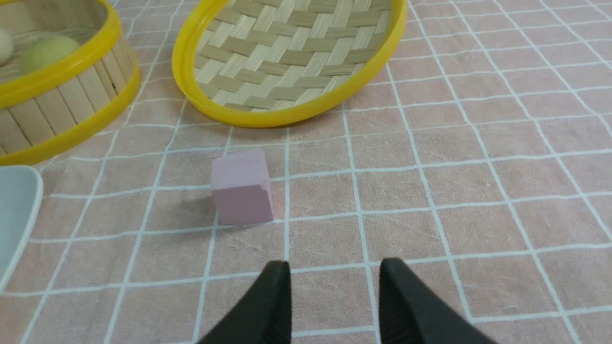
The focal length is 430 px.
<question>Does `assert z(the yellow-green bun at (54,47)) >= z(the pink cube at (241,175))` pass, with z the distance along the camera's optical axis?</question>
<answer>yes</answer>
<question>Using pixel coordinates with the origin at the top-left corner, does the yellow-green bun have a smaller x value than the pink cube at (241,175)?</question>
<answer>yes</answer>
<question>To move the yellow-green bun away from the middle of the image, do I slide it right or left?</question>
<answer>left</answer>
<question>If someone said the pink cube at (241,175) is nearer the camera than the yellow-green bun, would they be right or wrong?</question>
<answer>right</answer>
<question>If you slide a sheet of paper up over the printed photo from its bottom edge, which of the pink cube at (241,175) or the yellow-green bun gets hidden first?</question>
<answer>the pink cube</answer>
<question>If a waterline drawn on the image rose steadily from its bottom edge, which of the yellow-green bun or the pink cube at (241,175) would it reach last?</question>
<answer>the yellow-green bun</answer>
